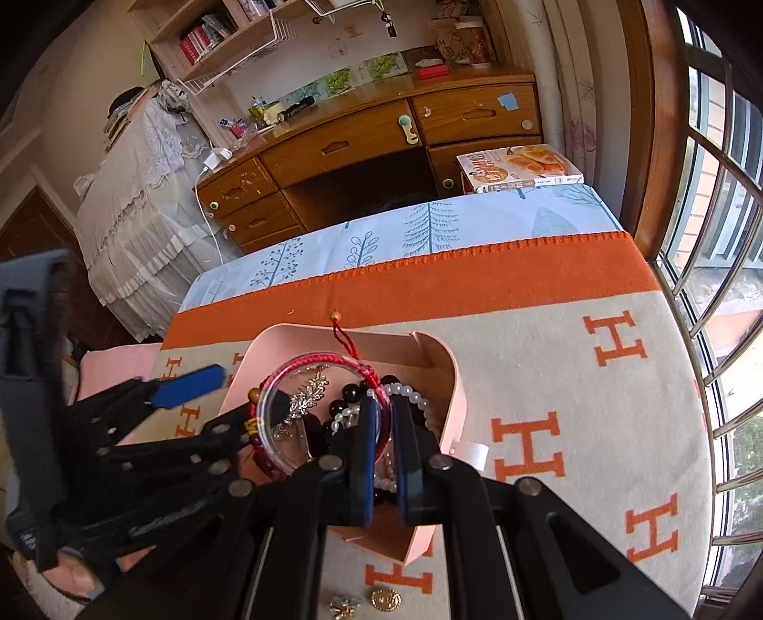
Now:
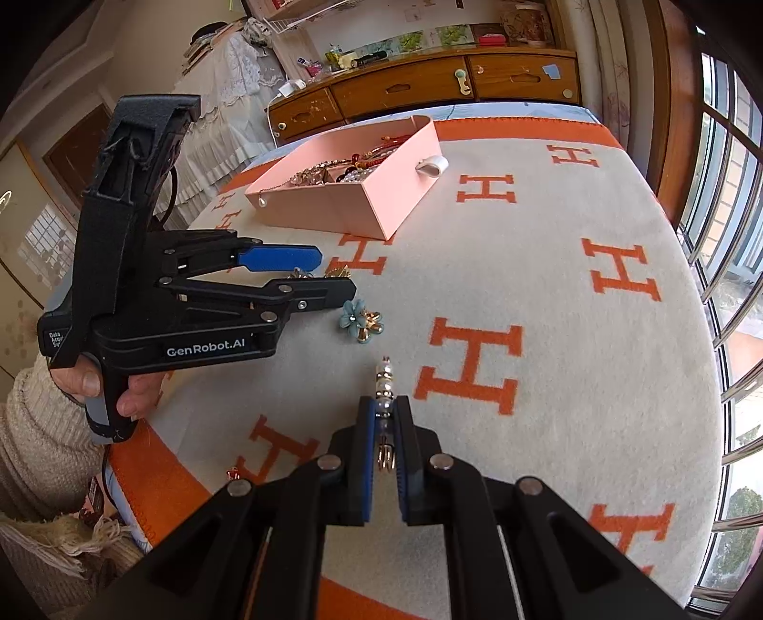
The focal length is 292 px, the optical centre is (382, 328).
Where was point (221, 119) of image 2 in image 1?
[149, 205]
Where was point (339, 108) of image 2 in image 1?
[273, 178]
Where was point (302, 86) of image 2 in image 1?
[228, 156]
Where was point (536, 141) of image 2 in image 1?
[569, 308]
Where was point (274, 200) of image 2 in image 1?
hidden
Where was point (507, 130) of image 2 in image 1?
[525, 282]
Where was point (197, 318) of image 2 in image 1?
moved
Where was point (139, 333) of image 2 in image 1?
moved
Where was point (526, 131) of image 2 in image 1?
[550, 281]
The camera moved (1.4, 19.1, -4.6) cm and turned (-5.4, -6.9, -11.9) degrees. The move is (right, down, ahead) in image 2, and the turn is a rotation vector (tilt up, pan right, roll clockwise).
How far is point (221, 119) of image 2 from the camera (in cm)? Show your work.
Same point in image 1: (149, 205)
Lens distortion: too large to triangulate
Depth by eye ~ 92.8 cm
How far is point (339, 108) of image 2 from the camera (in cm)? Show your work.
Same point in image 1: (273, 178)
Lens distortion: too large to triangulate
Depth by eye ~ 84.0 cm
